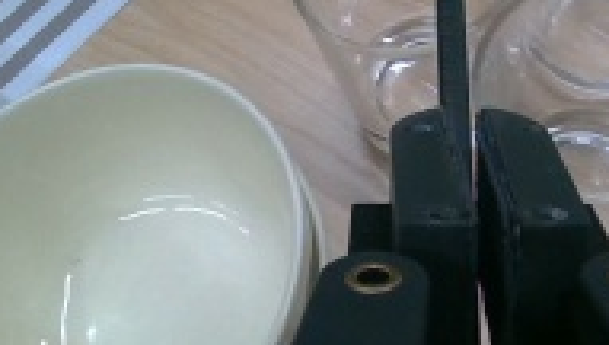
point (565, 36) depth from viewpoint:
22.3 centimeters
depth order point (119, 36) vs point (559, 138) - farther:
Point (119, 36)
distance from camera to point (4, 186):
22.6 centimeters
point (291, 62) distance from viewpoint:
30.7 centimeters
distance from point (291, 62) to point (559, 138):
12.2 centimeters
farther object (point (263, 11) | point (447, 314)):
Point (263, 11)
